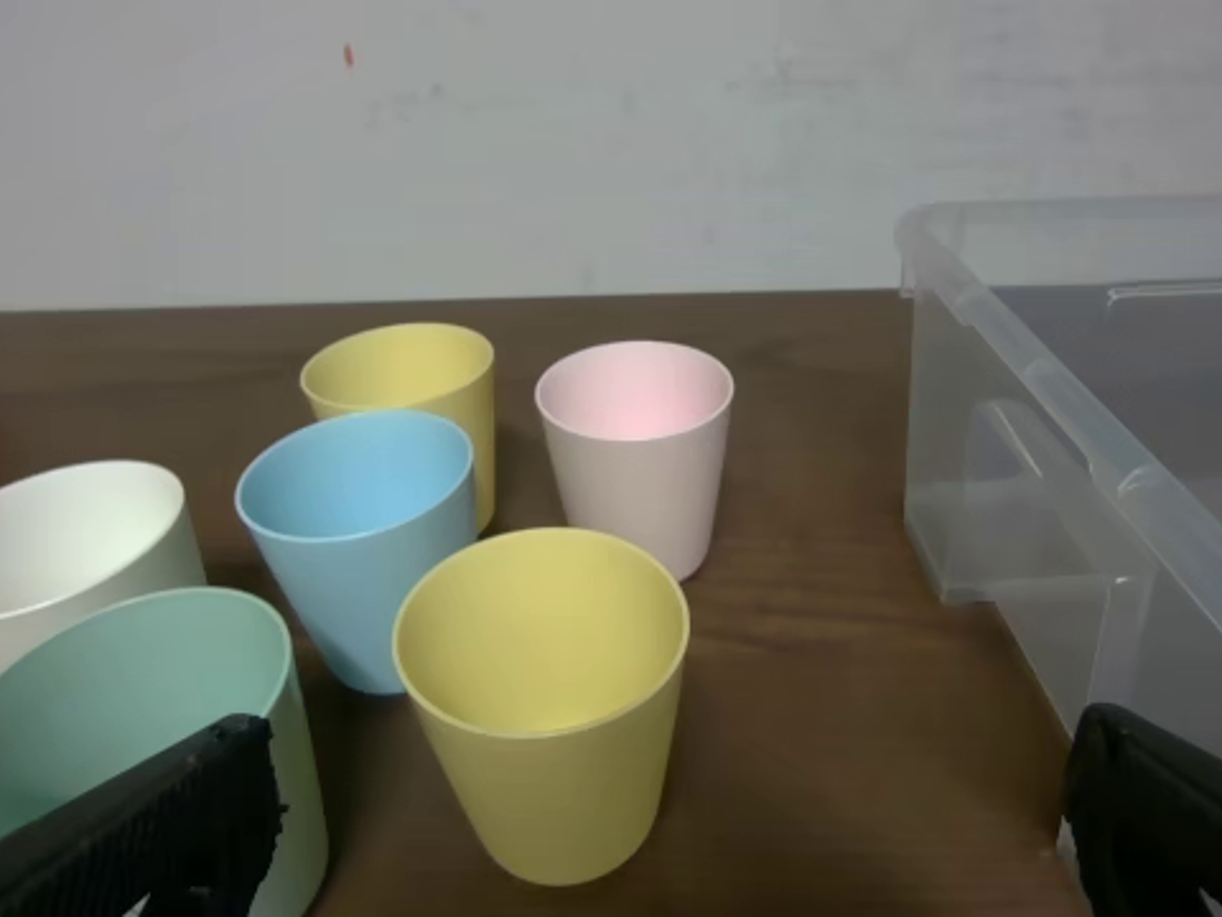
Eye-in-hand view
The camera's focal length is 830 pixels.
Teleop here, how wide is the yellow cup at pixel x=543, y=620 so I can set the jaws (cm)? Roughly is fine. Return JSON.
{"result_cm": 7}
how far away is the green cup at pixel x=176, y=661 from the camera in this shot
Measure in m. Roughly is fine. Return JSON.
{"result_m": 0.23}
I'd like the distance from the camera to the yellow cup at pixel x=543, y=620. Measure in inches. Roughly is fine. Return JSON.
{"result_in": 10}
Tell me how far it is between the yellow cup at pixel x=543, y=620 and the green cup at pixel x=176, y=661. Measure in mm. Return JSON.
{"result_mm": 104}
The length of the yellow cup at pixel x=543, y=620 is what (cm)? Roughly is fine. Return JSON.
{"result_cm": 10}
